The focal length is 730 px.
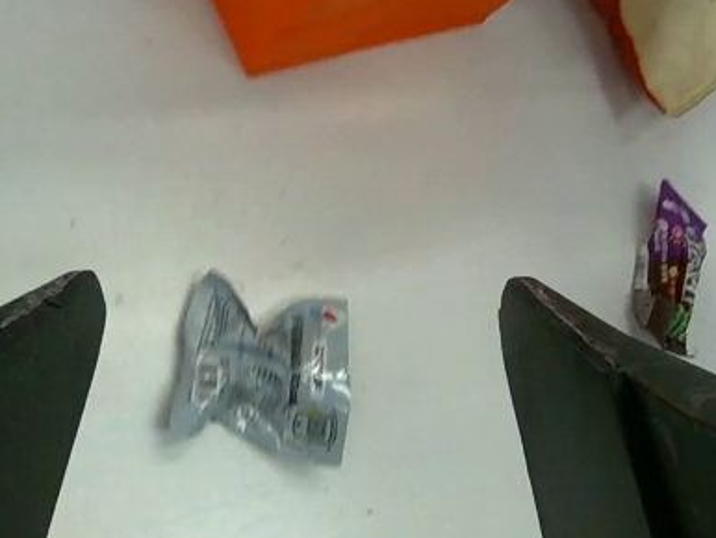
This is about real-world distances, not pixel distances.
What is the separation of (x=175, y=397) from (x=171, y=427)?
1.4cm

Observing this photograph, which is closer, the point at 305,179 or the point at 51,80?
the point at 51,80

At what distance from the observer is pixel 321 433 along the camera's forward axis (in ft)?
1.240

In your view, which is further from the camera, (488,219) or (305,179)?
(488,219)

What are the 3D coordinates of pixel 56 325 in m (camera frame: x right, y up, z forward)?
(-0.053, -0.010, 0.126)

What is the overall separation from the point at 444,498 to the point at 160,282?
0.203m

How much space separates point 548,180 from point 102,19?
0.323 meters

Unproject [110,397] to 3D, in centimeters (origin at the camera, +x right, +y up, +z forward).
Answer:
(-12.0, -6.2, 35.3)

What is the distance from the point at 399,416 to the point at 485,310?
95 millimetres

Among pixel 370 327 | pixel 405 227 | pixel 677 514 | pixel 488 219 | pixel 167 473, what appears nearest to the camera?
pixel 677 514

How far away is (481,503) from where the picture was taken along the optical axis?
44.3cm

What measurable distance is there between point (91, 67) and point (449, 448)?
29.8 cm

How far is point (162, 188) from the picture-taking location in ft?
1.276

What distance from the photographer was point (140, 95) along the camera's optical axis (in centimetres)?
39.4

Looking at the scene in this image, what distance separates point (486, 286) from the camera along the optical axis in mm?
482

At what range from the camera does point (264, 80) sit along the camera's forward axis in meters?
0.436

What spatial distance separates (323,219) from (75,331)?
30.3 centimetres

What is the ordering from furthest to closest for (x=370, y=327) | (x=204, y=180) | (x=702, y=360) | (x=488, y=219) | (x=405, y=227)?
(x=702, y=360), (x=488, y=219), (x=405, y=227), (x=370, y=327), (x=204, y=180)

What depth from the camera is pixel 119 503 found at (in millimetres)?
345

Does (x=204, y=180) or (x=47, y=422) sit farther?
(x=204, y=180)

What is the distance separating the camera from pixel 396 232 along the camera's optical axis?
1.499 feet

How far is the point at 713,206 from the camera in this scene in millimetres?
619

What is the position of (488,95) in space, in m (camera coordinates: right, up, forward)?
(0.095, 0.126, 0.524)
